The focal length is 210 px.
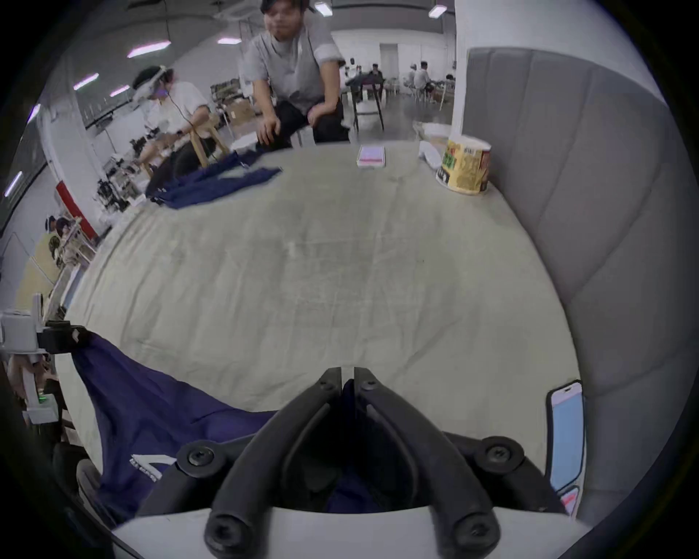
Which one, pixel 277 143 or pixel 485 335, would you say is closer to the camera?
pixel 485 335

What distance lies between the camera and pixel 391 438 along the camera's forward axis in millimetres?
56

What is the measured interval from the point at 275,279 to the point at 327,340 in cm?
12.6

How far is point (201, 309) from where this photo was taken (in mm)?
279

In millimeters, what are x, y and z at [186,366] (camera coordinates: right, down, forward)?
(-238, 126, 225)

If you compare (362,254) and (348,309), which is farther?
(362,254)

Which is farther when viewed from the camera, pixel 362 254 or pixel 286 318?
pixel 362 254

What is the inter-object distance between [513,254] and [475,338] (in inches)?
7.39

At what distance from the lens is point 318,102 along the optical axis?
0.81 m

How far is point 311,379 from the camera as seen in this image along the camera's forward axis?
0.21 m

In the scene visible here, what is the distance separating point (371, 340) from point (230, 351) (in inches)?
7.31

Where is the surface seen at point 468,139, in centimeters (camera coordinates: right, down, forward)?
(27.5, -32.6, 35.5)

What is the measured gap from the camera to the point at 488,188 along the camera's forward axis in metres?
0.40

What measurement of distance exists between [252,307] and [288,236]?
144 millimetres

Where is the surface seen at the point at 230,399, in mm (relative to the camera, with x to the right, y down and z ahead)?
(-146, 147, 201)

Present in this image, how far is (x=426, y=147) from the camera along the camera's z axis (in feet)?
1.59

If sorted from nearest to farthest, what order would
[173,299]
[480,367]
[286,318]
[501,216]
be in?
1. [480,367]
2. [286,318]
3. [173,299]
4. [501,216]

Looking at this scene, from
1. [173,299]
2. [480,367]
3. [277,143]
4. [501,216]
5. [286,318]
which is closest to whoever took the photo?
[480,367]

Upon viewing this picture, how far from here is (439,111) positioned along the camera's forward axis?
11.136 ft

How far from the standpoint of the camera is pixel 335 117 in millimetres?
724

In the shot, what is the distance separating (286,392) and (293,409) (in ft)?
0.54

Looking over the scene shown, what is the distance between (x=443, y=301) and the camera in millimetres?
253

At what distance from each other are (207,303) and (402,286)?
30.3cm
